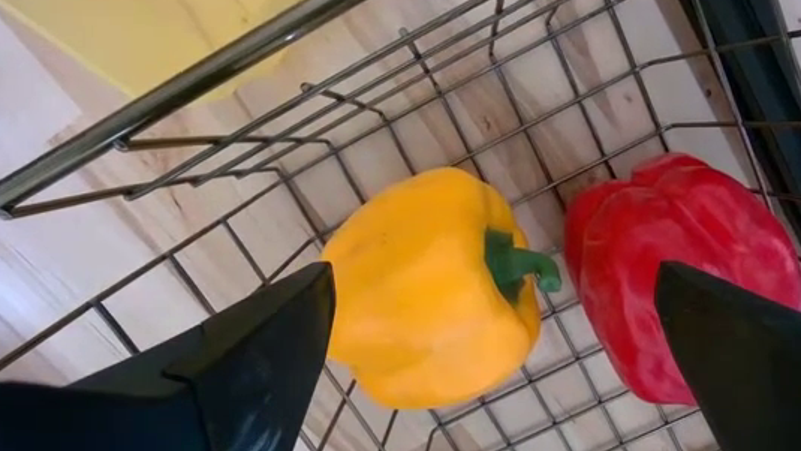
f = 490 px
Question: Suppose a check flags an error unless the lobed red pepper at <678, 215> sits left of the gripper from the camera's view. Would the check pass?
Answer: No.

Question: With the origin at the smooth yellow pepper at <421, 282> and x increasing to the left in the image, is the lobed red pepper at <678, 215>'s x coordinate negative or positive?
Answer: Negative.

